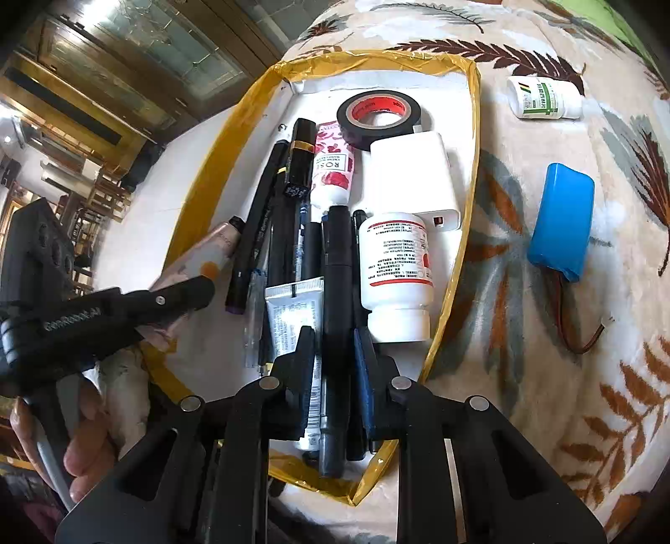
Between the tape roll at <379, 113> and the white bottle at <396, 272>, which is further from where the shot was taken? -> The more distant is the tape roll.
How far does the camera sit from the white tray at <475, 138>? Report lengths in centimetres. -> Approximately 10.5 cm.
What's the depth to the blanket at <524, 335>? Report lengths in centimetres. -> About 10.5 cm.
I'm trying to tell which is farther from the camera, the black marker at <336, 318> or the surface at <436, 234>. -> It would be the surface at <436, 234>.
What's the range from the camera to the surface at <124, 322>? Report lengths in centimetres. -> It's about 9.9 cm away.
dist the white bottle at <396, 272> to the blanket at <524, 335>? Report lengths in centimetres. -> Just about 8.0 cm.
